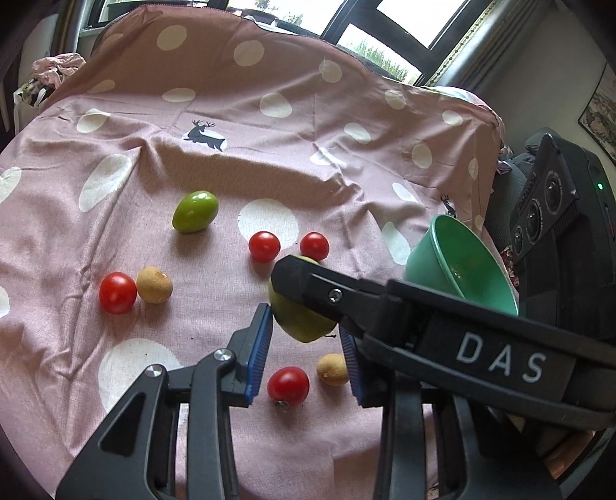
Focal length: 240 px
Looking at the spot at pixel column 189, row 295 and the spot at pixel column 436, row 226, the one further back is the spot at pixel column 436, row 226.
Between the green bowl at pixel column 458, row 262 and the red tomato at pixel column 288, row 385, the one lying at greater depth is the green bowl.
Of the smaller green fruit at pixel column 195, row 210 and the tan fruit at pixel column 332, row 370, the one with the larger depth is the smaller green fruit.
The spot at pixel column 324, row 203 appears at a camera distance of 0.291 m.
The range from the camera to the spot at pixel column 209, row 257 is 0.190 m.
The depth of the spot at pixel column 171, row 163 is 0.205 m.
